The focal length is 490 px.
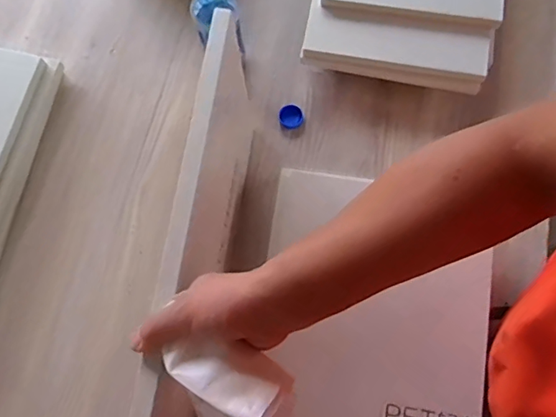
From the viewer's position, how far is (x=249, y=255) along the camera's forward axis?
2.439ft

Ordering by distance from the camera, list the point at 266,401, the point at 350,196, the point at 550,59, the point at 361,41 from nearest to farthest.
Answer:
1. the point at 266,401
2. the point at 350,196
3. the point at 361,41
4. the point at 550,59

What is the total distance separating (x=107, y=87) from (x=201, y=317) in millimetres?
585

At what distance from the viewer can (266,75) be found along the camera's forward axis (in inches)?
32.86

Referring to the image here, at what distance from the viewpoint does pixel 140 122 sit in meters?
0.83

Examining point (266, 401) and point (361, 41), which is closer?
point (266, 401)

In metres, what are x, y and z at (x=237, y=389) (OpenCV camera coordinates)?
(-0.033, 0.148, 0.402)

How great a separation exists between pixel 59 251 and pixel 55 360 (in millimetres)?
160

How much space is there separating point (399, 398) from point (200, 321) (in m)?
0.50

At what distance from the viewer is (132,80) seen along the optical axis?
85.1 centimetres

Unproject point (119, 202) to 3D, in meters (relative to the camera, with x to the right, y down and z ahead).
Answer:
(-0.250, -0.010, 0.792)

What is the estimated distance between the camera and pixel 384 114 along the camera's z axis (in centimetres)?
82.7

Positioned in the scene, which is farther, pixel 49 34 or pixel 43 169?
pixel 49 34

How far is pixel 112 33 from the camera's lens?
2.884 ft

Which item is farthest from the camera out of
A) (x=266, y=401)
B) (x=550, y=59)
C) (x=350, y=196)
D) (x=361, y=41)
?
(x=550, y=59)

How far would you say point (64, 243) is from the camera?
2.507ft

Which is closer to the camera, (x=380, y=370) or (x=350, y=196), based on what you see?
(x=350, y=196)

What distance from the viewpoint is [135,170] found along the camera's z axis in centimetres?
81.1

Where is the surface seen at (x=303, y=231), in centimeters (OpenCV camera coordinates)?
(3.6, 3.3, 70.8)

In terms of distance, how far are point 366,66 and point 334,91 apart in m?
0.07

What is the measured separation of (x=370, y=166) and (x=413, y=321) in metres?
0.27

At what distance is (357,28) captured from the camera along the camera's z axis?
77.8 cm

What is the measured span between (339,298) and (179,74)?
587 mm
